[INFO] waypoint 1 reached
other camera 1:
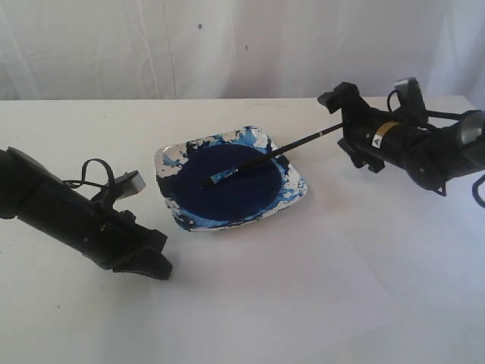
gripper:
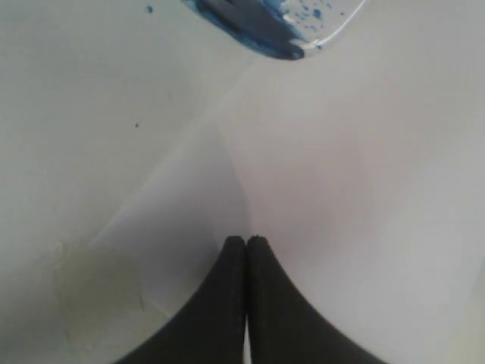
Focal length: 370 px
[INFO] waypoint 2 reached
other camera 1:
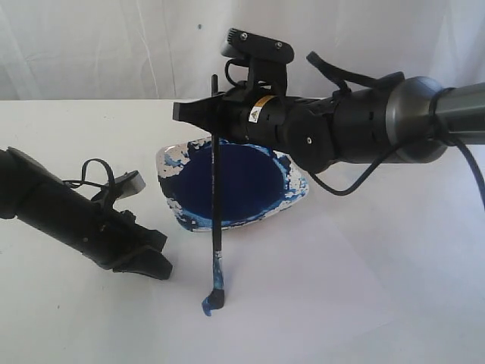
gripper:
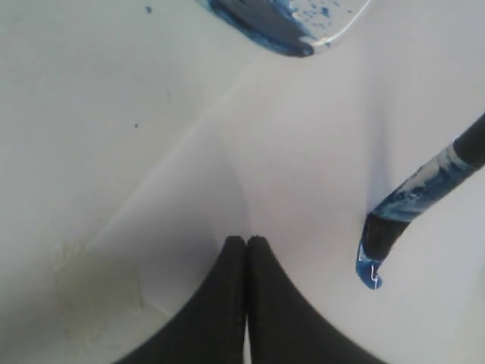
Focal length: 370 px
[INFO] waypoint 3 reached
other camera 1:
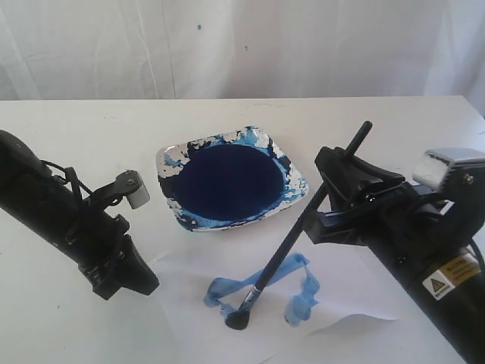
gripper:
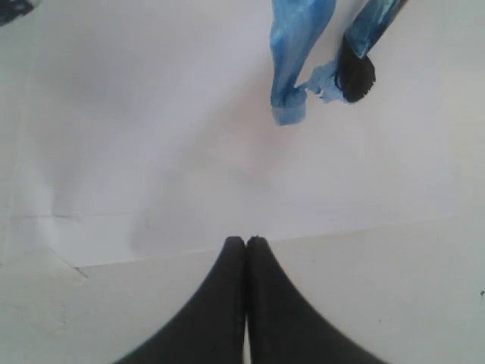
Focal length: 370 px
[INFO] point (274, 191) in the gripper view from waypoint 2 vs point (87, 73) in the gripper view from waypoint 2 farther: Point (274, 191) in the gripper view from waypoint 2
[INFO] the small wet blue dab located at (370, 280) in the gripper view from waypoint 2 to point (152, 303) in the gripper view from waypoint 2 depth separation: 6 cm
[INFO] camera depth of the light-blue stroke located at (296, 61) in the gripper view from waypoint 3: 18 cm
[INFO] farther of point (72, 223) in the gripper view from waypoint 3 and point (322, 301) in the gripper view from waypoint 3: Point (322, 301) in the gripper view from waypoint 3
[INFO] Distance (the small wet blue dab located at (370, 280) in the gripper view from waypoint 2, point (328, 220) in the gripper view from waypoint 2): 4 cm
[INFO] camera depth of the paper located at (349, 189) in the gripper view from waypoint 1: 15 cm
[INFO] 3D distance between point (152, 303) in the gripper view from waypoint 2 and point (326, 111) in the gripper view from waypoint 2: 9 cm
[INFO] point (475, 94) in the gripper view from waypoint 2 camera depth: 21 cm
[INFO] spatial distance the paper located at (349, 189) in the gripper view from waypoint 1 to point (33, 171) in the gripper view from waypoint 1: 11 cm
